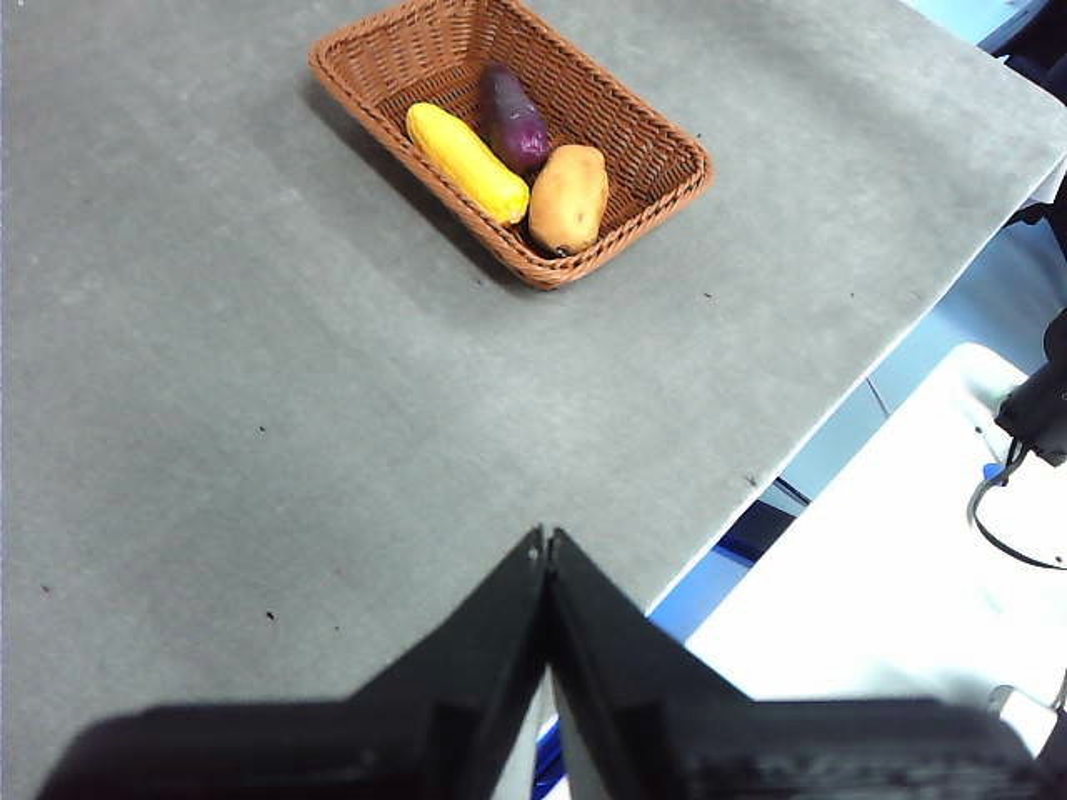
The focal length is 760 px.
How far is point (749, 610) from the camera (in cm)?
48.5
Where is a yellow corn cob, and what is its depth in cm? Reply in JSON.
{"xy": [442, 134], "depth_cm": 58.2}
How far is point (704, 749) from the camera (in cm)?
5.3
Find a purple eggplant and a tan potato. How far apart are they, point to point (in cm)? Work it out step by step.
Purple eggplant: pixel (517, 129), depth ≈ 59.8 cm
Tan potato: pixel (569, 199), depth ≈ 55.5 cm
Offset across the image ≈ 7.7 cm
Depth offset = 59.8 − 55.5 = 4.3 cm
Distance = √(offset across the image² + depth offset²) = √(7.7² + 4.3²) = 8.8 cm
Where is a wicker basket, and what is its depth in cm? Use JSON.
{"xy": [417, 50], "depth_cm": 63.4}
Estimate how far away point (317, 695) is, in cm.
41.6
